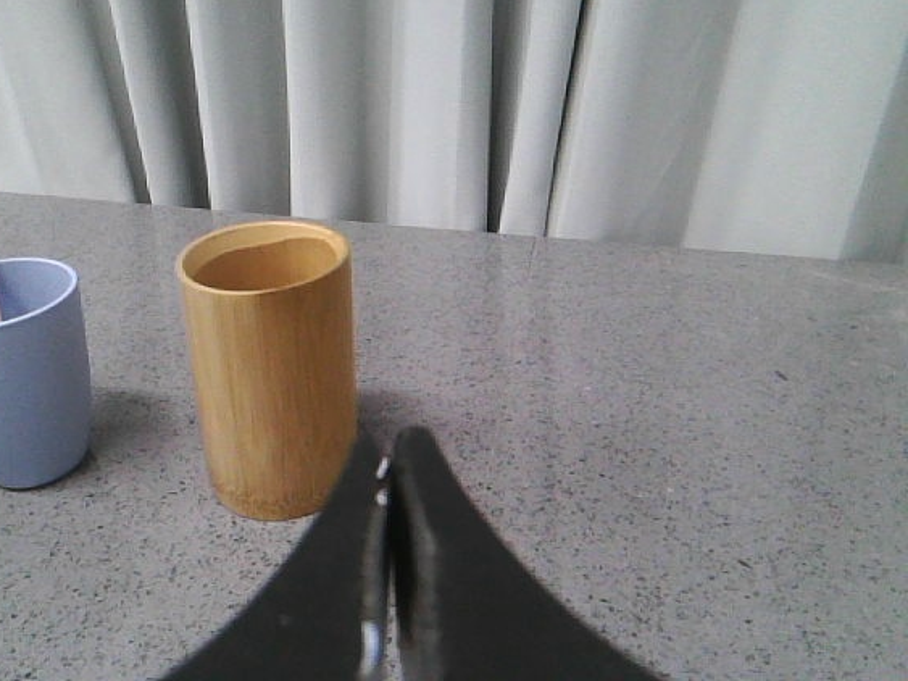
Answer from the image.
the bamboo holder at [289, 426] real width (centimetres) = 7
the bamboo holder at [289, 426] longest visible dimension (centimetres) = 15
